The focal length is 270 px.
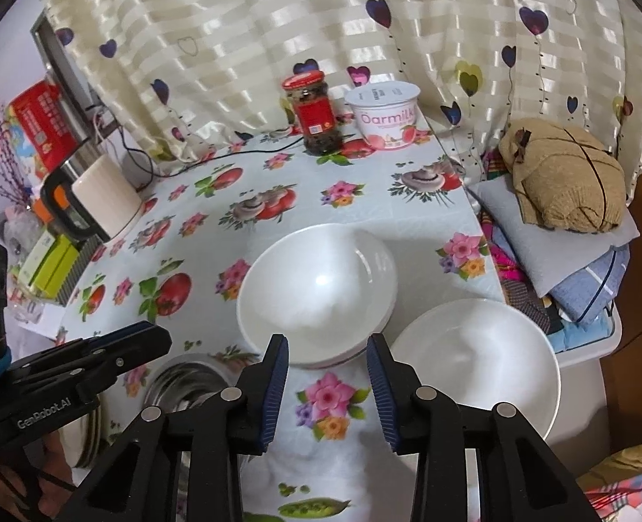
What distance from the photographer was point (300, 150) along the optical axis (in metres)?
0.458

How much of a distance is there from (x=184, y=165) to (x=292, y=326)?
60.5 centimetres

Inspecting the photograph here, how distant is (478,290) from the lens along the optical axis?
0.683 ft

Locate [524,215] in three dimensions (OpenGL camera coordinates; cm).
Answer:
(37.1, 8.7, -39.4)

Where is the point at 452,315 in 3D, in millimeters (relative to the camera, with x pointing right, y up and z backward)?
(80, -33, -150)

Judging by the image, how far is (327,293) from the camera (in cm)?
20.7

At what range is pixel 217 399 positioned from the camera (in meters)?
0.070

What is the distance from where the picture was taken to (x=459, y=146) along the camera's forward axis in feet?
1.536

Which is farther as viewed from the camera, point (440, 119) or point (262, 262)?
point (440, 119)

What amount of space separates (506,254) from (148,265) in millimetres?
654

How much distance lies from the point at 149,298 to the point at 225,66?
1.452 ft

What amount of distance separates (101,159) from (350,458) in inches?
25.87

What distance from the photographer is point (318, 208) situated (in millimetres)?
338

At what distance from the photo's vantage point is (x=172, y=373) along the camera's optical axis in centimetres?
20.3

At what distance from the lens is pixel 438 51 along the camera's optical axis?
0.304 metres

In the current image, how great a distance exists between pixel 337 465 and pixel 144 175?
771 millimetres

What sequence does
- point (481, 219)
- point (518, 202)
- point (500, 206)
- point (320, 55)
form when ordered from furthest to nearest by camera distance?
point (481, 219) > point (500, 206) > point (518, 202) > point (320, 55)

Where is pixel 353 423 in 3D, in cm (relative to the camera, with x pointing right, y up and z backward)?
(2.4, -12.1, -17.6)

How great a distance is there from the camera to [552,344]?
38.1 cm

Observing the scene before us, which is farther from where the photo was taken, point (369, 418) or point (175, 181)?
point (175, 181)

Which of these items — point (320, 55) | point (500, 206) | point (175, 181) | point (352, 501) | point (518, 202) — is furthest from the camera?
point (175, 181)

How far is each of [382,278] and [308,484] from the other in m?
0.164

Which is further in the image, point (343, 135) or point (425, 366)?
point (343, 135)
